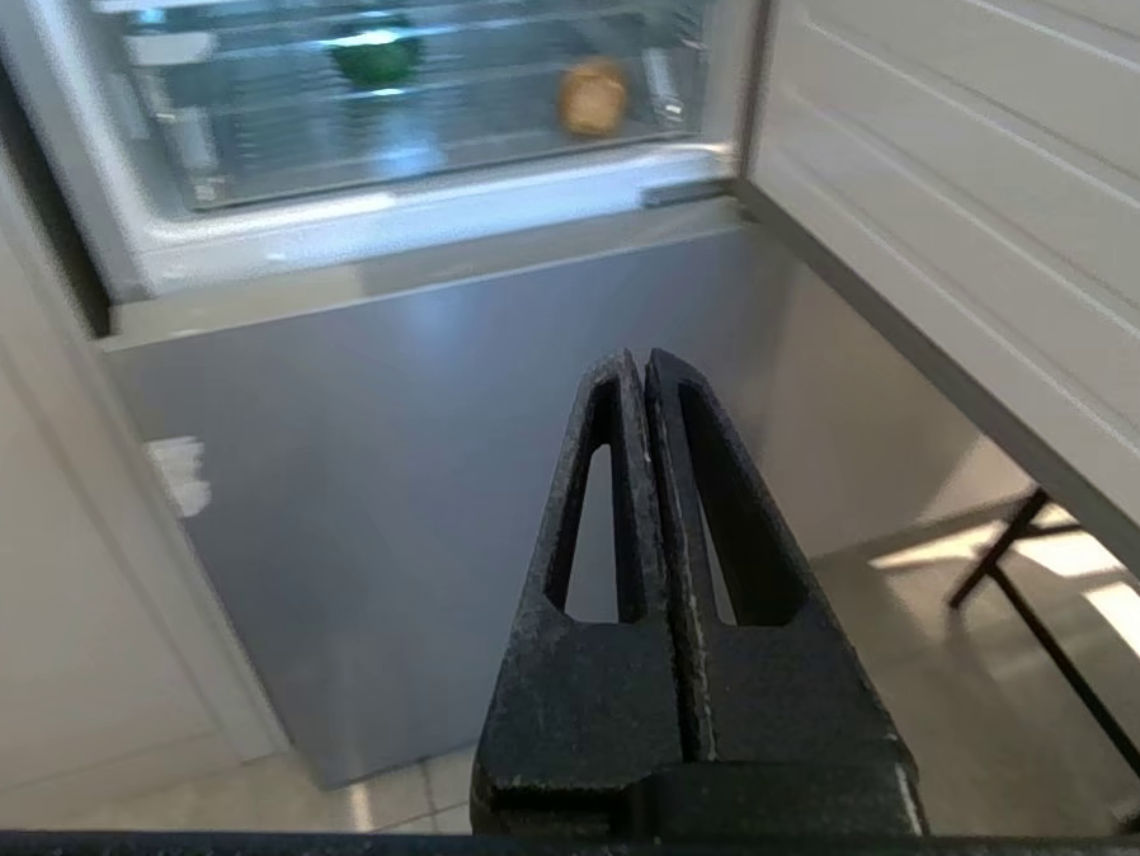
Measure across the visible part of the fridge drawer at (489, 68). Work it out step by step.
Physical size ≈ 46.8 cm
Opposite edges: (144, 107), (704, 44)
Apparent size = √((704 - 144)² + (107 - 44)²) = 564 px
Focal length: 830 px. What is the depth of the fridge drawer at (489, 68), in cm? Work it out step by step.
Depth = focal length · physical size / apparent size = 830 · 46.8 / 564 = 68.9 cm
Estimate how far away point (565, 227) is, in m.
0.756
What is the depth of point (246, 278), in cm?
70.0
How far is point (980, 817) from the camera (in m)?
1.111
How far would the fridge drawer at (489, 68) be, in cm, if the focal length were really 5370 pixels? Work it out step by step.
Depth = focal length · physical size / apparent size = 5370 · 46.8 / 564 = 445.6 cm
